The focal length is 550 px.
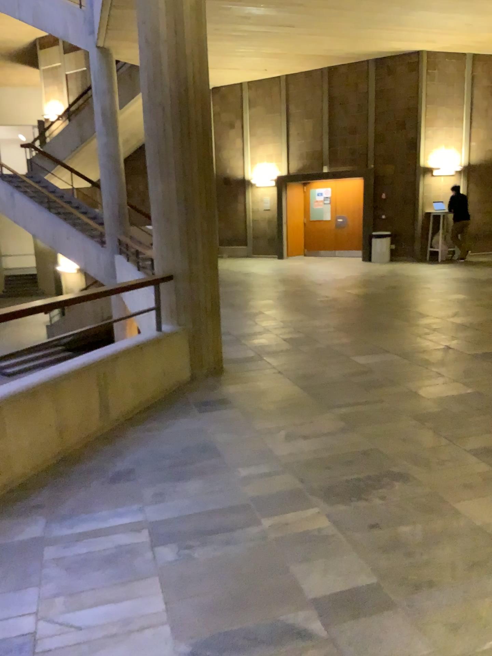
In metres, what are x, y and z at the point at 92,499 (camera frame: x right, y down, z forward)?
(-0.76, 0.89, 2.72)

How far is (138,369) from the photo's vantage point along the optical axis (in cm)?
399

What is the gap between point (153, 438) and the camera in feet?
11.3

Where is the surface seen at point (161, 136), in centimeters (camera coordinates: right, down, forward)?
(-65, -143, 422)

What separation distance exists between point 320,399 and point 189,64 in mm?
2807

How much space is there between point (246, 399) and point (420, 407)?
1232 mm

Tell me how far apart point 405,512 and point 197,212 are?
285 cm

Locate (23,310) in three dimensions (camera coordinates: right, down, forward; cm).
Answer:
(-124, -6, 304)

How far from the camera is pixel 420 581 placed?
2.07m

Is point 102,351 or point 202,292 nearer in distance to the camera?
point 102,351

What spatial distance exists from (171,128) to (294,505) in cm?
297

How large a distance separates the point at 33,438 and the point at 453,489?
224 cm

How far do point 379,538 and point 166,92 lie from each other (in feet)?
11.3

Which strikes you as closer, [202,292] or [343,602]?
[343,602]

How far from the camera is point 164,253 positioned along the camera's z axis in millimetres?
4379

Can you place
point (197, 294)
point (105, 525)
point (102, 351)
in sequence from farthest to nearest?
point (197, 294)
point (102, 351)
point (105, 525)

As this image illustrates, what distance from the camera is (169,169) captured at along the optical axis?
425 cm

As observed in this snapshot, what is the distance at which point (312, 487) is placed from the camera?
9.09 feet

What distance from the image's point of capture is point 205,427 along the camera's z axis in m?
3.56

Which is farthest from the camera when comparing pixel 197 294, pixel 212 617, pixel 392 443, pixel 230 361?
pixel 230 361

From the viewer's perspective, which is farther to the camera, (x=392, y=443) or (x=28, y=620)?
(x=392, y=443)

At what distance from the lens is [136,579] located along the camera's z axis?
2.13m

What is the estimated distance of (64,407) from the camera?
3.26 m
